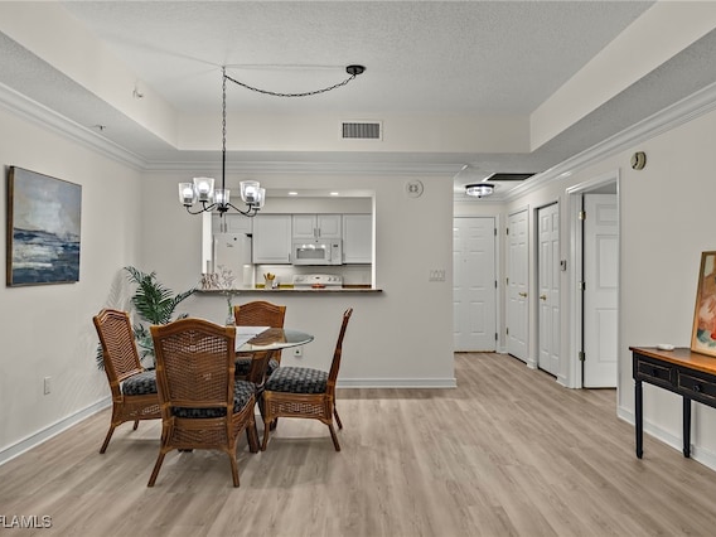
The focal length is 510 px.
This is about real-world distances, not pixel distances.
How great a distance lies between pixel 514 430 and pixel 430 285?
6.23 feet

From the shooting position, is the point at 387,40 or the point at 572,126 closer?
the point at 387,40

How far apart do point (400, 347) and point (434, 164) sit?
6.46 feet

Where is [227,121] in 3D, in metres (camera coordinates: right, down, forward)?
(-1.24, -1.40, 4.87)

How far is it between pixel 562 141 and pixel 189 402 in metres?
3.69

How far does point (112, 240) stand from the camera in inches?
187

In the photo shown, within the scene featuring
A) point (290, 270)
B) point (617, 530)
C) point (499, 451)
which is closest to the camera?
point (617, 530)

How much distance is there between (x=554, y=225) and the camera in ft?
19.1

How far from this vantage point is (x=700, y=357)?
118 inches

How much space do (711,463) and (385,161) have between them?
12.1 feet

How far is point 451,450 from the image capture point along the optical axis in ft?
11.5

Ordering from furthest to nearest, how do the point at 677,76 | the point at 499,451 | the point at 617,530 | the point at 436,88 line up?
1. the point at 436,88
2. the point at 499,451
3. the point at 677,76
4. the point at 617,530

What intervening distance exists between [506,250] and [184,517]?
242 inches

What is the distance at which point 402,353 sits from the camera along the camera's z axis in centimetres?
543

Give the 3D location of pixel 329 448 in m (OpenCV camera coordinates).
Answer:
(-0.20, 1.26, 3.56)

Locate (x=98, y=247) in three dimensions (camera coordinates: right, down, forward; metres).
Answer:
(-2.26, -0.18, 4.48)

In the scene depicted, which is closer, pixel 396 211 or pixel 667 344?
pixel 667 344

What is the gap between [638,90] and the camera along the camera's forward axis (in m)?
3.16

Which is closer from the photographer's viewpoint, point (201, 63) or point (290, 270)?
point (201, 63)

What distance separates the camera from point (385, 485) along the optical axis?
2.93 metres

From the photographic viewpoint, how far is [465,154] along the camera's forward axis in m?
4.93

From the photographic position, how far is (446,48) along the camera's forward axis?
3373 mm

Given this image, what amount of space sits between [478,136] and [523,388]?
265cm
